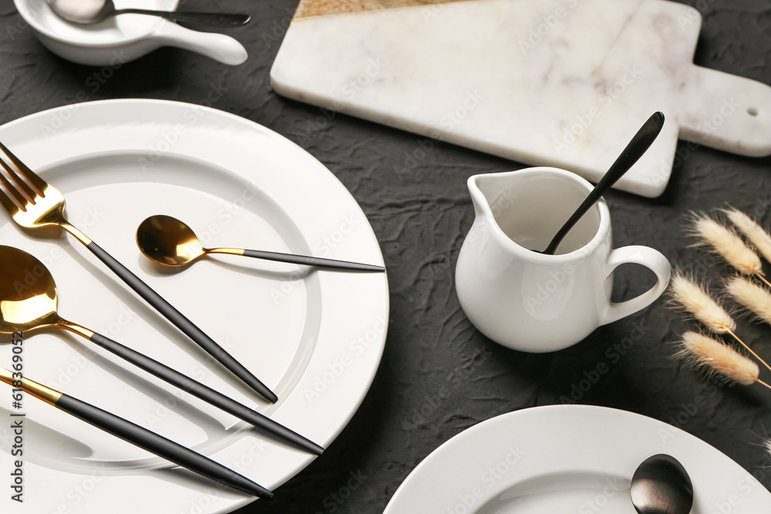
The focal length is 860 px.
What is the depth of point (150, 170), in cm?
50.6
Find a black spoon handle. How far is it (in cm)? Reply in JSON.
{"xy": [205, 392], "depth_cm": 42.3}
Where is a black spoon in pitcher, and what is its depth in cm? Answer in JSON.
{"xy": [613, 173], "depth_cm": 41.5}
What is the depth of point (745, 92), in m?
0.577
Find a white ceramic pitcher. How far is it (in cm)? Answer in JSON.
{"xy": [537, 278], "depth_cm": 42.0}
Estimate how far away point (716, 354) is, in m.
0.468
